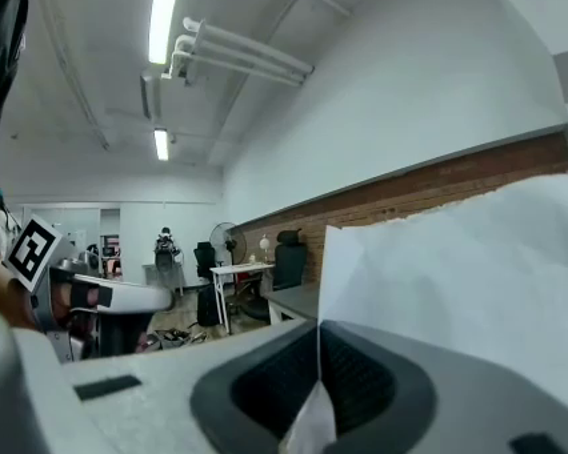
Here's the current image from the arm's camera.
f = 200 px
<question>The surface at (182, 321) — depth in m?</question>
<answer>2.7</answer>
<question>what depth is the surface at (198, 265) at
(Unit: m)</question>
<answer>4.6</answer>
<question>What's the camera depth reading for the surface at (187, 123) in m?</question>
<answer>3.4</answer>
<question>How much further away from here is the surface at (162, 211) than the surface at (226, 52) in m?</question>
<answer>2.8</answer>
